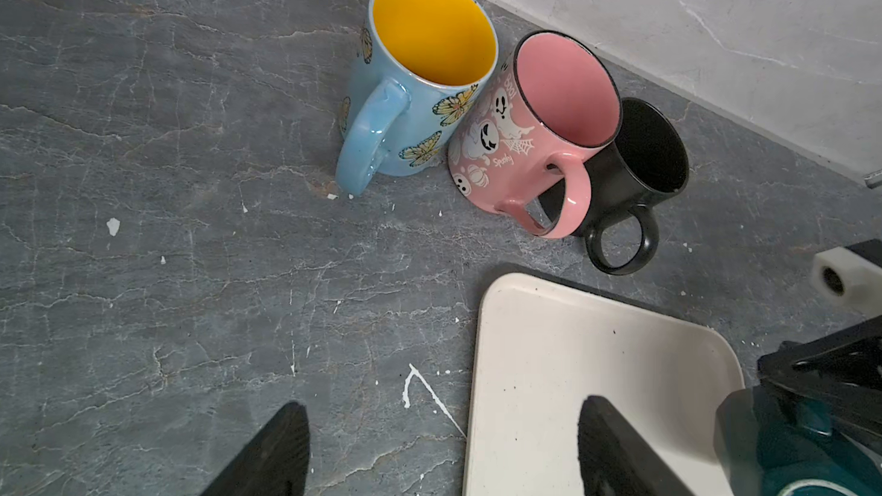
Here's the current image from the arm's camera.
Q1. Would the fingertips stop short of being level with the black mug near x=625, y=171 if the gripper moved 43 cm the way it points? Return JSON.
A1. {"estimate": false}

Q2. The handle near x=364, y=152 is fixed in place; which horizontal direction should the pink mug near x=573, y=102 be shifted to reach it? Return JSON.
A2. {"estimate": "left"}

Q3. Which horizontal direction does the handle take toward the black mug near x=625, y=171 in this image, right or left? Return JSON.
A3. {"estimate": "right"}

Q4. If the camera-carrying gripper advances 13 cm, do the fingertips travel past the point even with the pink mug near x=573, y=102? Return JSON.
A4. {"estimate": false}

